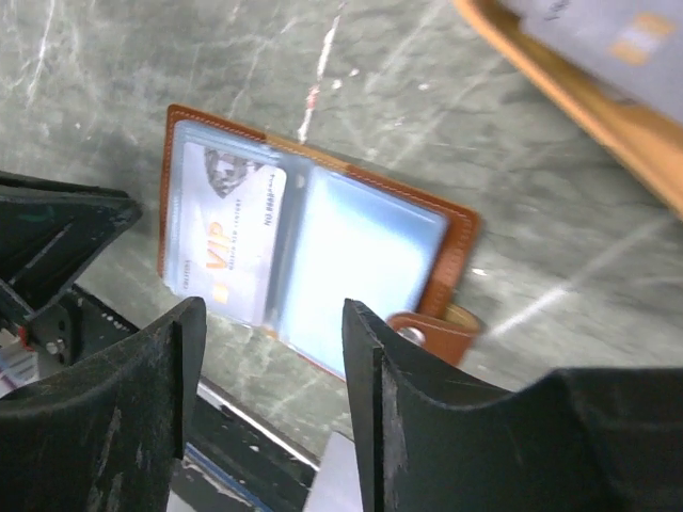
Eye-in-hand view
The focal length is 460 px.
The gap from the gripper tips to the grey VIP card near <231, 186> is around 88 millimetres.
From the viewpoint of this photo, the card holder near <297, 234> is 215 millimetres away.
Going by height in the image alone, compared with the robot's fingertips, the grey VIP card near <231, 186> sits higher.
